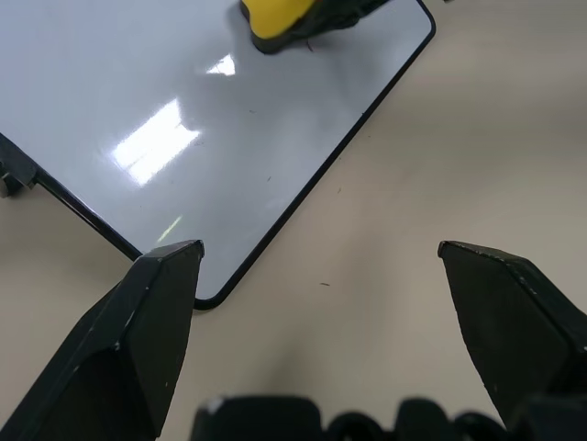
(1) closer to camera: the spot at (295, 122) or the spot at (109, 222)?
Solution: spot at (109, 222)
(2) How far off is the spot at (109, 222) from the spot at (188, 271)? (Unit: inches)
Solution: 3.1
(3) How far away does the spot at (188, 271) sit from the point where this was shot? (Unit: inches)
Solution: 3.6
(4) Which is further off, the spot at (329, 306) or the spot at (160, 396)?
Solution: spot at (329, 306)
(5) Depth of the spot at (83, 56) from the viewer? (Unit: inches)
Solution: 6.2
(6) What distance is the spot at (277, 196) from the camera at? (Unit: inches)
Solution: 7.4
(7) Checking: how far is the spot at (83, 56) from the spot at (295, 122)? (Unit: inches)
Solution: 4.1
